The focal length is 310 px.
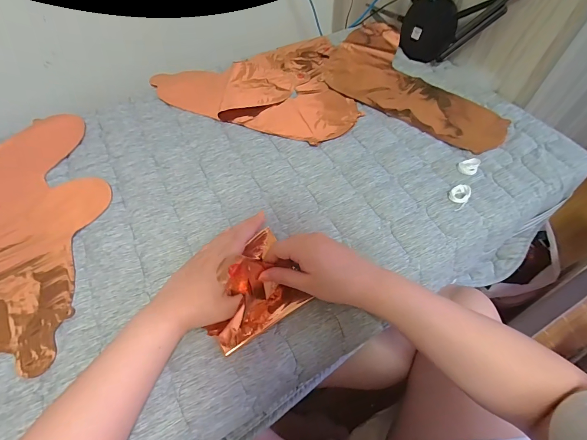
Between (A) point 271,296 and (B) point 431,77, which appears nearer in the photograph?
(A) point 271,296

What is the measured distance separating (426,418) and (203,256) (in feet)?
1.505

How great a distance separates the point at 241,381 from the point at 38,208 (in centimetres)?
41.6

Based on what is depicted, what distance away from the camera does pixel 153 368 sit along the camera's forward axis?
32.1 centimetres

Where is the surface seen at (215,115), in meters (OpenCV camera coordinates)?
(-0.146, -0.195, 0.577)

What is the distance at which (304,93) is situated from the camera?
0.599m

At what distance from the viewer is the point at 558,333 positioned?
679 mm

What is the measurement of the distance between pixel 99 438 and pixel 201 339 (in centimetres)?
12.4

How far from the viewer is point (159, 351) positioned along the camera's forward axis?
32.6 cm

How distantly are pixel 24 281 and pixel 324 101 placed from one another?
1.775 ft

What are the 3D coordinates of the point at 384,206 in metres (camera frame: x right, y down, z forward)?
(0.134, -0.020, 0.457)

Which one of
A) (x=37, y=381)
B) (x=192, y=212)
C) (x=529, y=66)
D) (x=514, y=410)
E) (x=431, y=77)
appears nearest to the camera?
(x=514, y=410)

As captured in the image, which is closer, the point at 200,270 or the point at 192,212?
the point at 200,270

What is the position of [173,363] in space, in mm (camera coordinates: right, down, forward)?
(-136, 163, 351)

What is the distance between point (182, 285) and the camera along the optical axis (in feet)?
1.199

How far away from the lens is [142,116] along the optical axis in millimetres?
581

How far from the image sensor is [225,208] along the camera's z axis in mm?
471

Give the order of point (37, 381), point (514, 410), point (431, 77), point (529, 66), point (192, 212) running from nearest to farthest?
point (514, 410), point (37, 381), point (192, 212), point (529, 66), point (431, 77)

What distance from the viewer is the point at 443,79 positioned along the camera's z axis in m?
0.612

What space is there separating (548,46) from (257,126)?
0.483 m

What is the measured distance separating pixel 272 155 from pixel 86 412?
0.403m

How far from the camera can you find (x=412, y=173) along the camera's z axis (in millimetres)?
491
